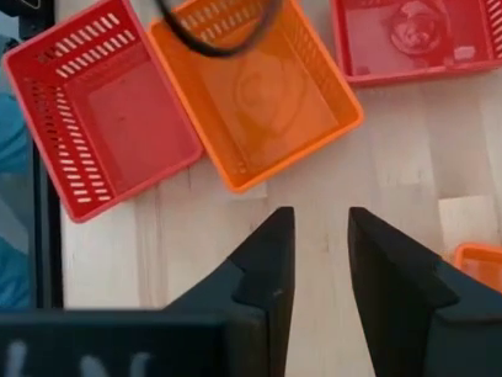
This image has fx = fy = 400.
(1) Identify whether the red basket at <115, 137> is left or right of the gripper in the image.
Solution: left
(2) What distance is the orange basket at <268, 99> from the robot's fingertips, in mm? Roughly is fine.
Solution: 256
(3) how far is the red basket at <115, 137> in front of gripper along the direction its pointing
(Unit: mm) Roughly is fine.
Solution: 250
